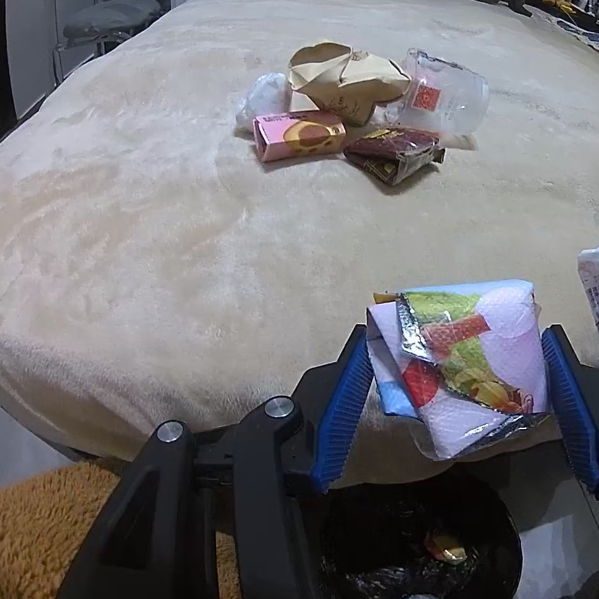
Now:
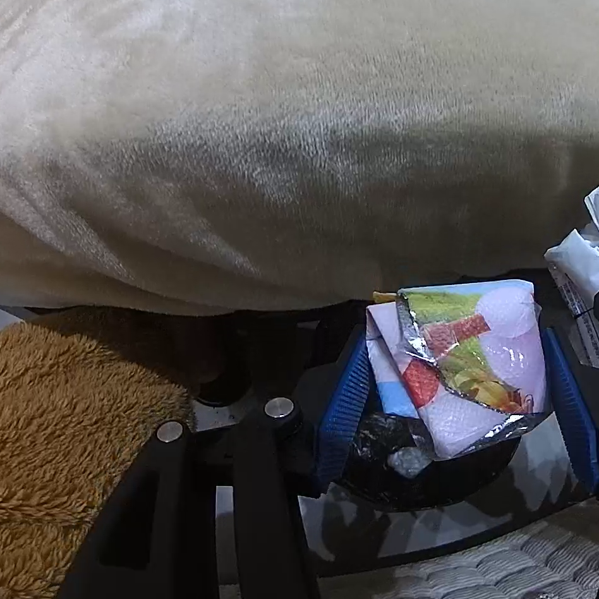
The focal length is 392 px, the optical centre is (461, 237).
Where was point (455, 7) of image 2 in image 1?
hidden
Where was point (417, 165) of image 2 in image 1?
hidden
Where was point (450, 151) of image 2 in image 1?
hidden
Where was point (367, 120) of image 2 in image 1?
hidden
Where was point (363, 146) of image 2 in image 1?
hidden
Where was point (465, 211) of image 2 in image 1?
hidden
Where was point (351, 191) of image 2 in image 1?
[383, 426]
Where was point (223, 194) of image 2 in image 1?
hidden
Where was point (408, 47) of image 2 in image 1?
hidden
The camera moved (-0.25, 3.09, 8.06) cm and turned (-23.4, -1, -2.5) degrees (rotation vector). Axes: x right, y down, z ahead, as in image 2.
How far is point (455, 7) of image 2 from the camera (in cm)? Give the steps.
Match in image 1: hidden, so can't triangulate
Estimated depth ~ 13.1 cm
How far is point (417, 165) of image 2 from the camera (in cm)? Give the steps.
Match in image 1: hidden, so can't triangulate
Estimated depth ~ 13.3 cm
